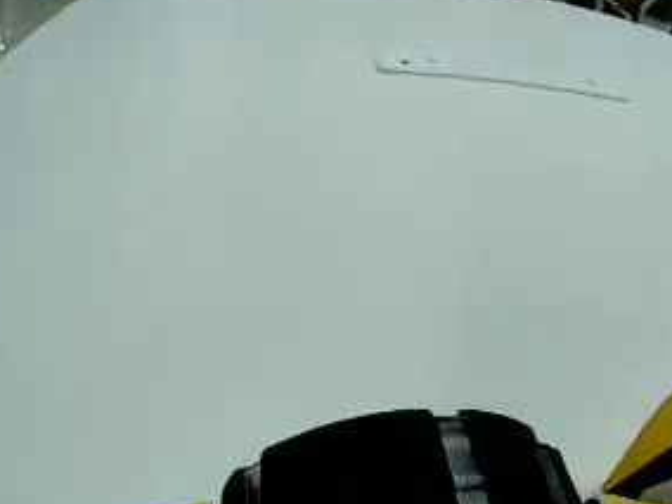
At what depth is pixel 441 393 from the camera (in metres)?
0.20

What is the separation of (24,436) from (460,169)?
0.973 feet

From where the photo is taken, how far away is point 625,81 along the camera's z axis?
1.805 ft

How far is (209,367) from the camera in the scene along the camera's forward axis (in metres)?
0.20

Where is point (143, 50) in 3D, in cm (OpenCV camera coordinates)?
(-21.4, -21.1, 48.2)

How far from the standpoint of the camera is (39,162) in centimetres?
31.4

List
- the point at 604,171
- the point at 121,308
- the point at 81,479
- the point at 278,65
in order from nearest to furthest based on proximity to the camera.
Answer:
the point at 81,479
the point at 121,308
the point at 604,171
the point at 278,65

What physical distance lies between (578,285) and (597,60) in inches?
20.49

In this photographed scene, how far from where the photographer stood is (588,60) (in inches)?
23.34

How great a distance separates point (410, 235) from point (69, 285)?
0.601ft

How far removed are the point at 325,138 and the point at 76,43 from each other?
39.1cm

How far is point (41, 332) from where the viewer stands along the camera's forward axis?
206 mm

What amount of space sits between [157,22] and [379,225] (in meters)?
0.48

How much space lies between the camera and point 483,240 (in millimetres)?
273

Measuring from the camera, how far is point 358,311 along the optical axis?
0.748 feet

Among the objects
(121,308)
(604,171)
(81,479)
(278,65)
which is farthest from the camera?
(278,65)

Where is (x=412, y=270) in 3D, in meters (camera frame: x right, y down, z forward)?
(0.038, 0.010, 0.250)

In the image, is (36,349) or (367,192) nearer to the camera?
(36,349)

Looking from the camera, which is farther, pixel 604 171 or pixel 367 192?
pixel 604 171

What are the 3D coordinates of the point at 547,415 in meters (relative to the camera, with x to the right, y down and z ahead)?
(0.086, 0.068, 0.187)

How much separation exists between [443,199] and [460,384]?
13.5 centimetres

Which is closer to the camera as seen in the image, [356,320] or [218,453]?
[218,453]

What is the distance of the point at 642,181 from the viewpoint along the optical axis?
345 millimetres
